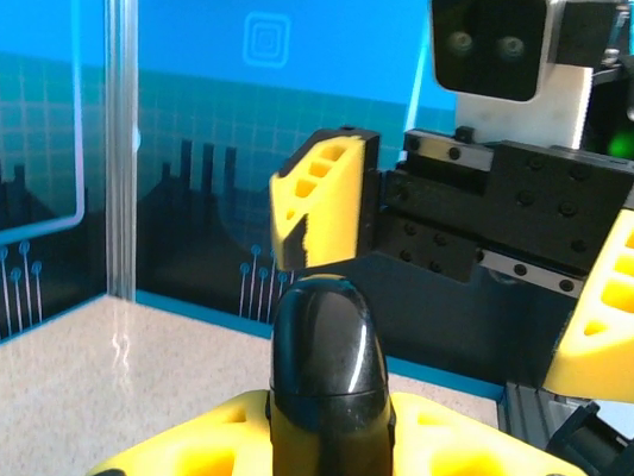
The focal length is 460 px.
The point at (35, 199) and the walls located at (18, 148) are 0.081 m apart.
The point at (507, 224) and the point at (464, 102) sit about 0.055 m from each other.
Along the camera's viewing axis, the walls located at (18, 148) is 0.672 m out.
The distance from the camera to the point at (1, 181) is 0.657 m.
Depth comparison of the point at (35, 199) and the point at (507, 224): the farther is the point at (35, 199).
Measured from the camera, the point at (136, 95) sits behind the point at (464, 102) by 0.618 m.
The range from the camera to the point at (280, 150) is 0.769 m.
